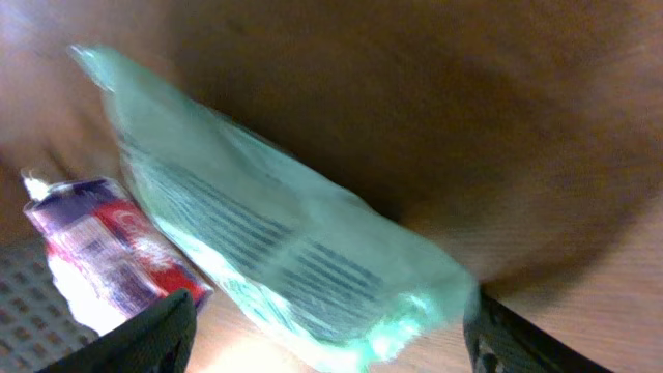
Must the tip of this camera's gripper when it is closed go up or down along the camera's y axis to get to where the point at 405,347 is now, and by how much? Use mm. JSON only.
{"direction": "down", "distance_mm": 31}

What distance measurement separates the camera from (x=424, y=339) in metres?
0.124

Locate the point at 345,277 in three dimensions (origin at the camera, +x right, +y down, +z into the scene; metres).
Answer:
(0.004, 0.023, 0.084)

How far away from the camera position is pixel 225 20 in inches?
3.80

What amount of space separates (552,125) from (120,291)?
0.866 feet

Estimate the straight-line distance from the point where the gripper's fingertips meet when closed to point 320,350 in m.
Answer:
0.011

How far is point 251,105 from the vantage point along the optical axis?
0.110m

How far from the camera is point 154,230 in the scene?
252mm

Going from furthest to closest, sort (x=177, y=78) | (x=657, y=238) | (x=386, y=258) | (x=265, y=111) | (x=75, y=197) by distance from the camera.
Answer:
(x=75, y=197) → (x=177, y=78) → (x=265, y=111) → (x=386, y=258) → (x=657, y=238)

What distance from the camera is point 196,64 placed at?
0.383 ft

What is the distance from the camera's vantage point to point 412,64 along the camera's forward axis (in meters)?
0.071

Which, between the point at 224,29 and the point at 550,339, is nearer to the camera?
the point at 550,339

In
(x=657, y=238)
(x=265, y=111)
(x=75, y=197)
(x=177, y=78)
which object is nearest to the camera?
(x=657, y=238)

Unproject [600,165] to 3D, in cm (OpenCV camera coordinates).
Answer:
(4.9, -0.4, 6.0)

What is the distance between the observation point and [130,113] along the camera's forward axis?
0.090 metres

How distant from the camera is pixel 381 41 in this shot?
72 millimetres

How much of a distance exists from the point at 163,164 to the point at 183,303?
3.7 cm

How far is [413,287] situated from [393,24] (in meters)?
0.060

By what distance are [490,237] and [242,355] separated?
0.312m

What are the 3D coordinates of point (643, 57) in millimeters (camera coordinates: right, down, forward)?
(47, -19, 50)

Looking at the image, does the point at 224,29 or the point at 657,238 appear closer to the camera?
the point at 657,238

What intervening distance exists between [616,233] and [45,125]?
408 mm

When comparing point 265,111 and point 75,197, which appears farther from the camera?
point 75,197

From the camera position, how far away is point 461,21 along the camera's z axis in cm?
6.1

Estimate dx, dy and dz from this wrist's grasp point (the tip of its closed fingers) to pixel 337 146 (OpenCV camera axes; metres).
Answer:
(0.003, -0.046, 0.002)

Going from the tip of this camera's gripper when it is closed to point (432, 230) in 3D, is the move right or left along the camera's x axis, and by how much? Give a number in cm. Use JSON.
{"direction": "right", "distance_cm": 2.9}
